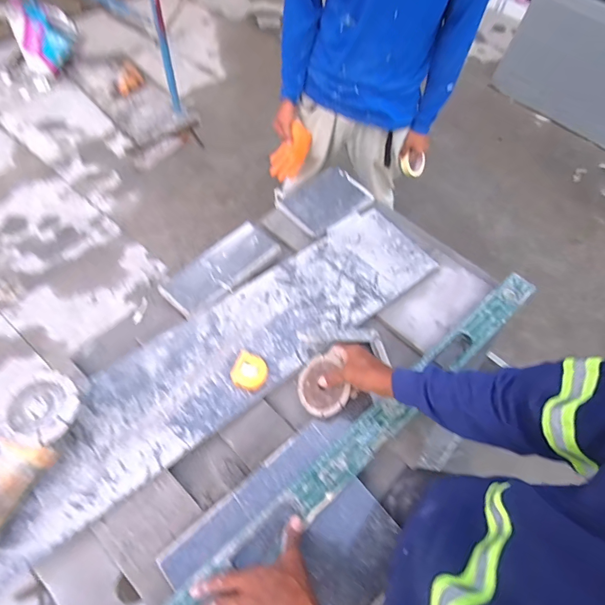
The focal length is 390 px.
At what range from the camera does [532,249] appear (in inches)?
78.77

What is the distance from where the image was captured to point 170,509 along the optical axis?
615 mm

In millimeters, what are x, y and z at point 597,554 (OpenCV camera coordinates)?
(171, 146, 228)

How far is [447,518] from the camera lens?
0.53 m

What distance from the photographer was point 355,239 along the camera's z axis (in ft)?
2.98

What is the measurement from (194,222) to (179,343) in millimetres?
1273

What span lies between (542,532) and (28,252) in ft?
6.66

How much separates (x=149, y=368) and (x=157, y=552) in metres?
0.29

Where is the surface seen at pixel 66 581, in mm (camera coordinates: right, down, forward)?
(-342, 404, 565)

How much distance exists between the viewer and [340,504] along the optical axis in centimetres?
61.5

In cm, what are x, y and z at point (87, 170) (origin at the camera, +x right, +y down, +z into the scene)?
(-109.0, -67.0, 199.5)

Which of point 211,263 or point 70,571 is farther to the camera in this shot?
point 211,263

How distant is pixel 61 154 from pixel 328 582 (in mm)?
2266

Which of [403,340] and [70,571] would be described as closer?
[70,571]

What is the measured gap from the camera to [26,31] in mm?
2044

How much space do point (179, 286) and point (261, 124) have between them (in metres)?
1.51

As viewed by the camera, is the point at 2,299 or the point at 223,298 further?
the point at 2,299

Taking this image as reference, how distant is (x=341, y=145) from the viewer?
1252 mm

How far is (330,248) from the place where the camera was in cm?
88.9

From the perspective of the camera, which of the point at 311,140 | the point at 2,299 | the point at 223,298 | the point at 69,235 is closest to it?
the point at 223,298

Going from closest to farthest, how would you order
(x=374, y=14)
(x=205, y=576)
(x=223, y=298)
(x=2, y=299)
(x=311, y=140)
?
(x=205, y=576) < (x=223, y=298) < (x=374, y=14) < (x=311, y=140) < (x=2, y=299)

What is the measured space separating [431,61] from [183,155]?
1.40 metres

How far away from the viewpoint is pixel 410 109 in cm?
114.2
